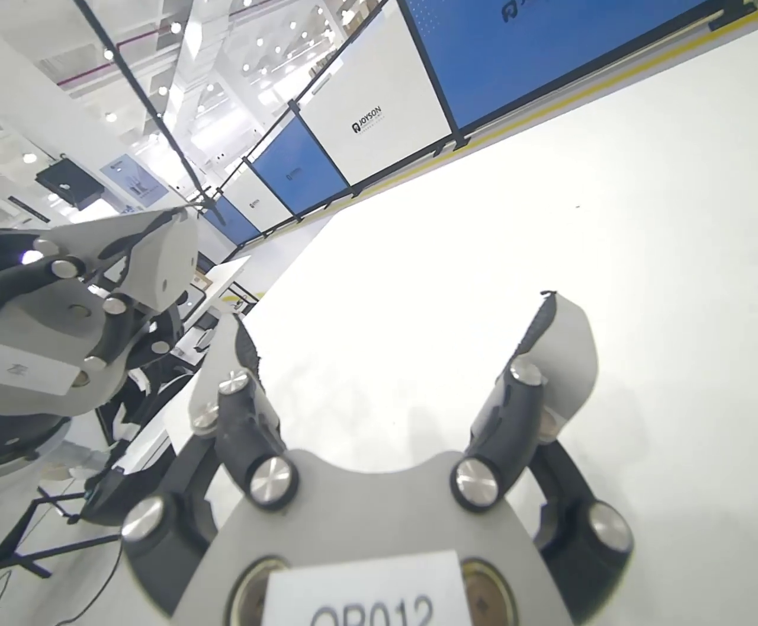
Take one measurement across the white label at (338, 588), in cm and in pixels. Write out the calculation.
Actual size ≈ 3.1 cm
Edges: (267, 588), (463, 588)
Apparent size = 463 - 267 = 196 px
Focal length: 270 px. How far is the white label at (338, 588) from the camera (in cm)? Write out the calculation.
Depth = focal length · actual size / apparent size = 270 · 3.1 / 196 = 4.3 cm
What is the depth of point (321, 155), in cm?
280.7
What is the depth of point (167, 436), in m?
1.346
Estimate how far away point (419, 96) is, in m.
2.073
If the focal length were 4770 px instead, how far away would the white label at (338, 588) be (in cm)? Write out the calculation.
Depth = focal length · actual size / apparent size = 4770 · 3.1 / 196 = 75.4 cm
